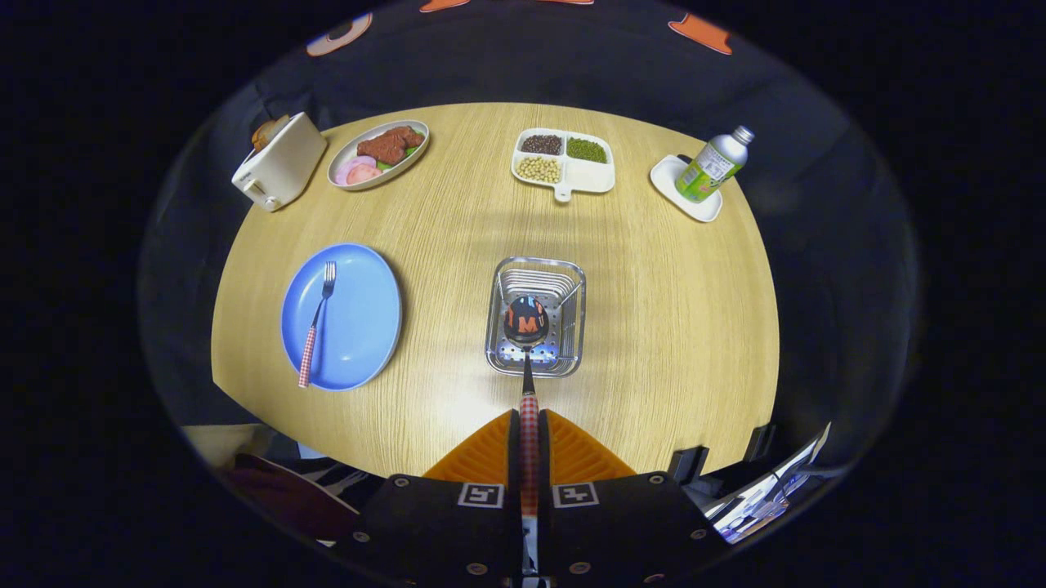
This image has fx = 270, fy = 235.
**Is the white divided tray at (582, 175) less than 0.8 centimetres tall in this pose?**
no

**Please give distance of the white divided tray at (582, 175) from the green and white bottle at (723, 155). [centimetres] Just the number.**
21.2

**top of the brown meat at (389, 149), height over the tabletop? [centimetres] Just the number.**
3.6

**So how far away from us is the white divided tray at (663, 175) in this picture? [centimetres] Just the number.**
35.8

